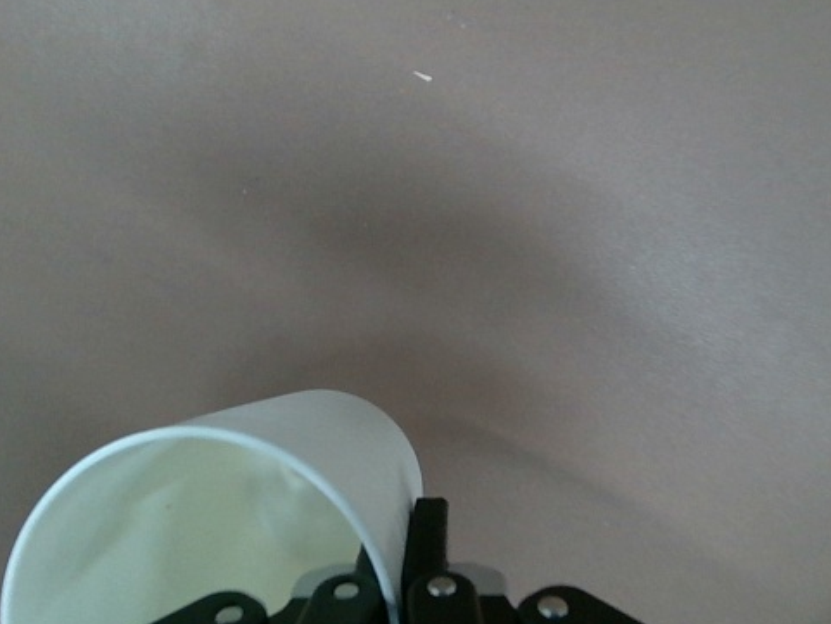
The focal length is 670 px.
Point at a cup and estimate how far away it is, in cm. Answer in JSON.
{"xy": [251, 496], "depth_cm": 19.4}
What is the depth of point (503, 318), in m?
0.220
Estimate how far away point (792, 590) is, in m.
0.215
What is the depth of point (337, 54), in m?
0.220
